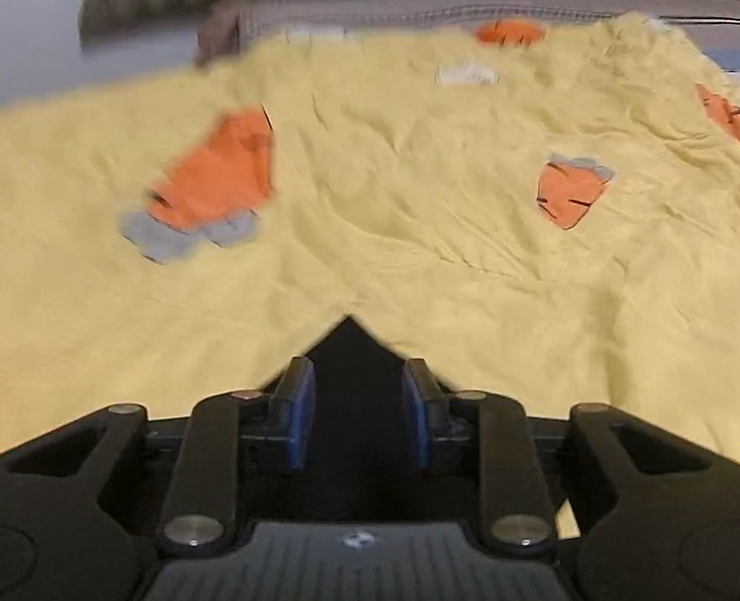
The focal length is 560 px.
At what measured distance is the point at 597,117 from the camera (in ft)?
1.33

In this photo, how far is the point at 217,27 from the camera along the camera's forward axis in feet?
3.37

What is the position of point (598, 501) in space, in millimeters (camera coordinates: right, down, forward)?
(32, 29, 70)

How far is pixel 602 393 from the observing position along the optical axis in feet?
0.71

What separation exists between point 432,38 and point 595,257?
0.40m

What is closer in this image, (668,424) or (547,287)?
(668,424)

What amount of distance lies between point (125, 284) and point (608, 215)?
280mm

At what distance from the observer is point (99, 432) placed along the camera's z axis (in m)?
0.08

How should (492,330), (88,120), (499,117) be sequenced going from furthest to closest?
(88,120), (499,117), (492,330)

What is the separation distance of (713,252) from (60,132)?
1.828 feet

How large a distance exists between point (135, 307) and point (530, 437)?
242mm

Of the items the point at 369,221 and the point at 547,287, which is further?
the point at 369,221

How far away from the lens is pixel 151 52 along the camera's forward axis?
43.42 inches

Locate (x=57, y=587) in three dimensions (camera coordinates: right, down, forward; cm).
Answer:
(-3.2, 3.0, 4.5)

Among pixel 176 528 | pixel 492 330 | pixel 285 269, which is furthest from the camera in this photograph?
pixel 285 269

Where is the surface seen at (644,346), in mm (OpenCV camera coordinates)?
(123, 23, 229)

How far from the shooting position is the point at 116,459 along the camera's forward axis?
74 millimetres

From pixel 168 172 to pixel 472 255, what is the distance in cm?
23.4

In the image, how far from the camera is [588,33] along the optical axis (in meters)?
0.60

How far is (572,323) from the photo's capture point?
0.809ft

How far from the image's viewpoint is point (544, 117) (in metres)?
0.41

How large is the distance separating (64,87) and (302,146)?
1.06 metres

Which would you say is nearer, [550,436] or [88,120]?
[550,436]
